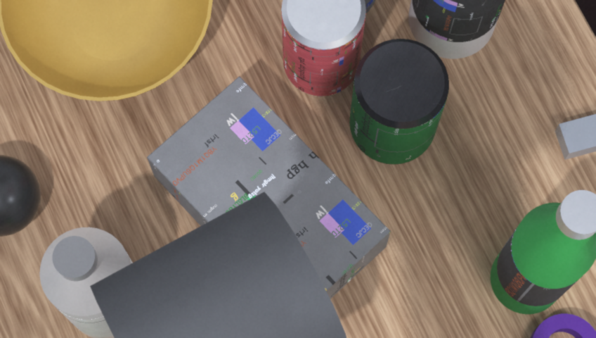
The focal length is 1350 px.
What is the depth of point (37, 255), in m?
1.121
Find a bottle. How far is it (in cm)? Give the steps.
Location: (79, 271)
Endpoints: (72, 322), (94, 228)
Apparent size = sqrt((94 - 72)^2 + (322 - 228)^2) = 97 px
Physical size: about 7.4 cm
Distance from the camera = focal length * physical size / apparent size = 1350 * 7.4 / 97 = 103.0 cm
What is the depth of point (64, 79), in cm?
113.9
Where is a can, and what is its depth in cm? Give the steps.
Location: (322, 44)
Endpoints: (282, 48), (360, 48)
Apparent size = 360 - 282 = 78 px
Physical size: about 6.4 cm
Distance from the camera = focal length * physical size / apparent size = 1350 * 6.4 / 78 = 110.8 cm
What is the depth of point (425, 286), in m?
1.114
